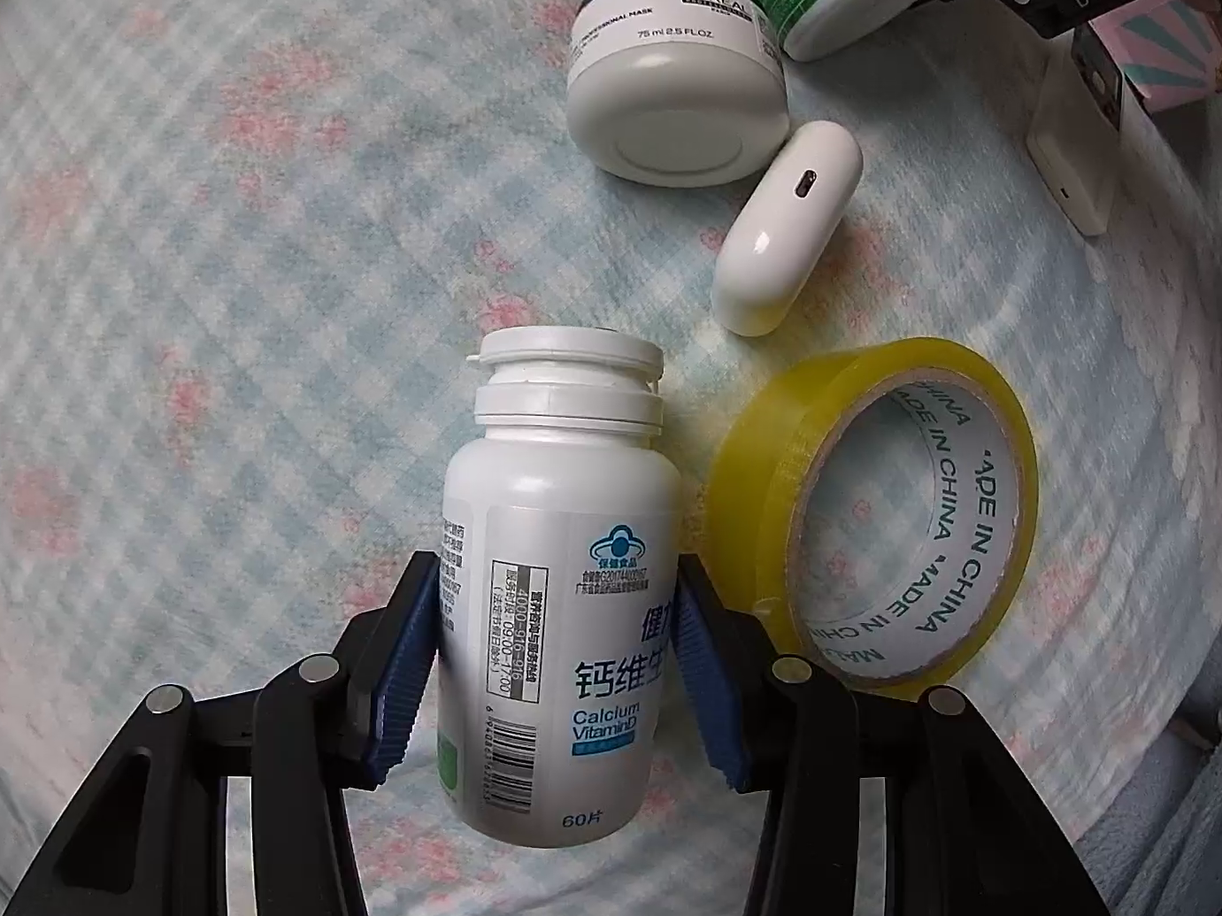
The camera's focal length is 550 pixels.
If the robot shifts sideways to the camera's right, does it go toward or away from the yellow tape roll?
Toward.
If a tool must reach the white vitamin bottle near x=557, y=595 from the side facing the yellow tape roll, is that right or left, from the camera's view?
Right.
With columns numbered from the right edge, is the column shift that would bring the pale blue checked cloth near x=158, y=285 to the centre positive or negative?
Negative.
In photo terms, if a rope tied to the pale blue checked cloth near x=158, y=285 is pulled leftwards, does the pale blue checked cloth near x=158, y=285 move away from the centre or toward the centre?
Away from the centre.
